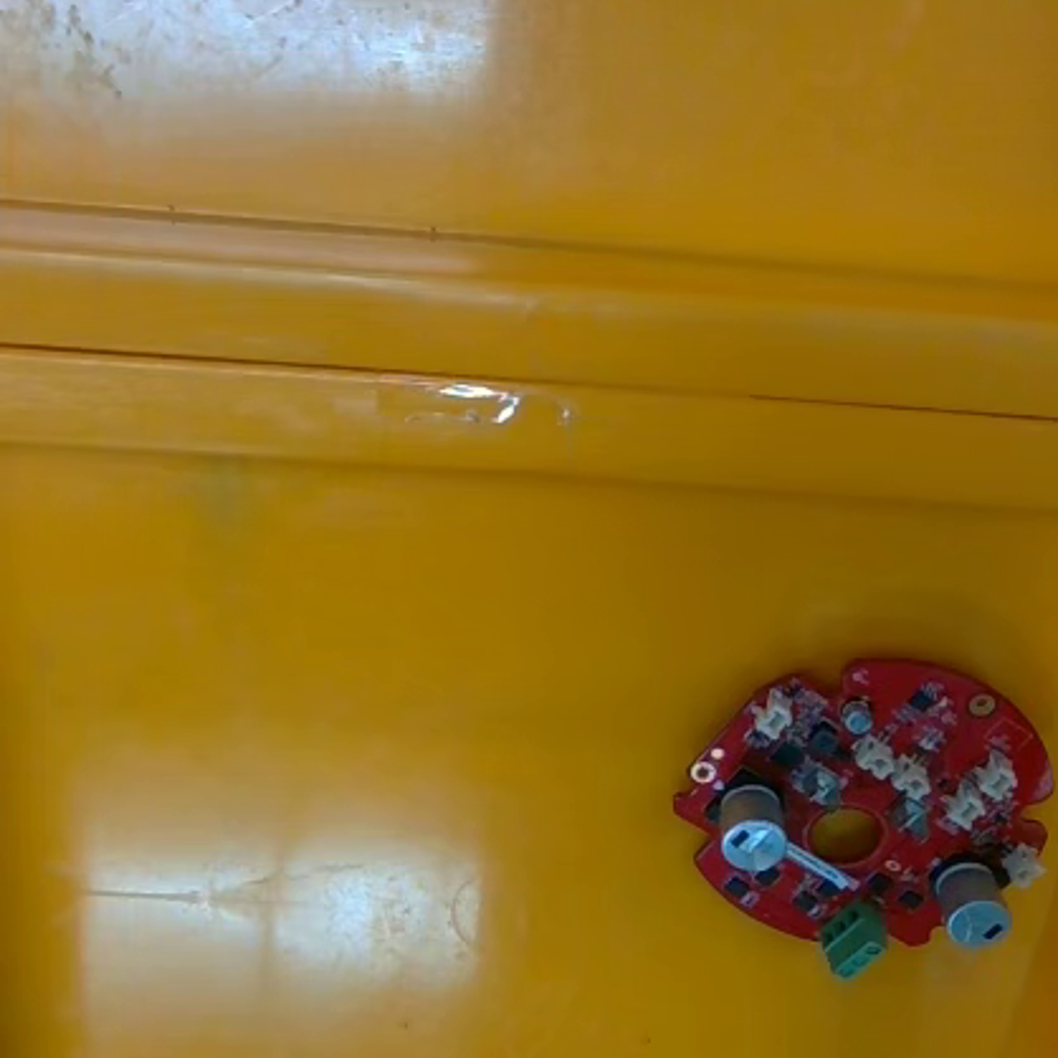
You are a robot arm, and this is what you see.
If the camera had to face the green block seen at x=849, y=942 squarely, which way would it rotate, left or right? right
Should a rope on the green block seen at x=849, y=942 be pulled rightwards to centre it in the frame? no
